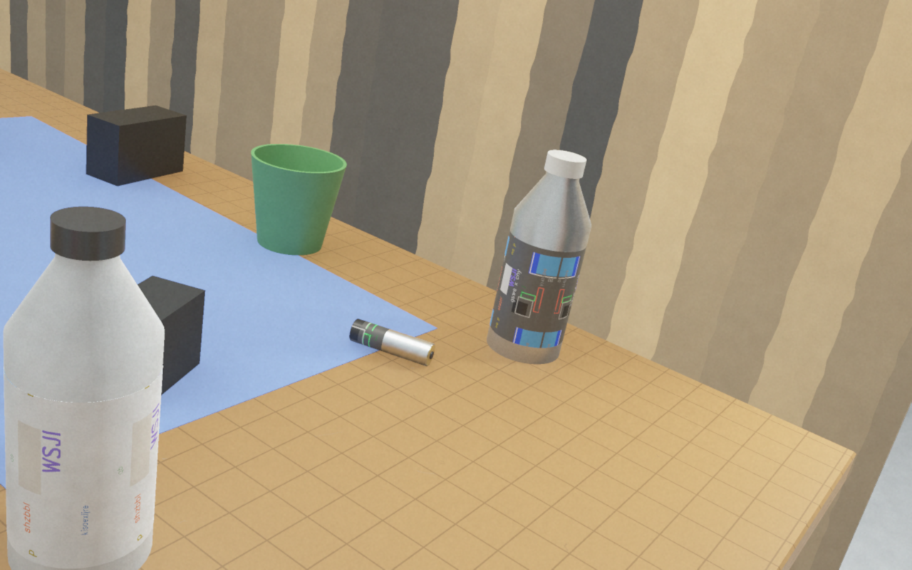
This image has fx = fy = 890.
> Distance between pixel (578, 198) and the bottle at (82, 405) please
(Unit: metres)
0.411 m.
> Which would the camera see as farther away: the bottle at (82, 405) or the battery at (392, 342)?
The battery.
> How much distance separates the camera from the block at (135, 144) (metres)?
0.920 m.
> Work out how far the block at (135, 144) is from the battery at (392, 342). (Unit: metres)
0.417 m.
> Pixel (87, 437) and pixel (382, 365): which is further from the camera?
Pixel (382, 365).
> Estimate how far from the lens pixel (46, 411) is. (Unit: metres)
0.377 m.
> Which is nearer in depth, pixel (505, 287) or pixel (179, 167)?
Pixel (505, 287).
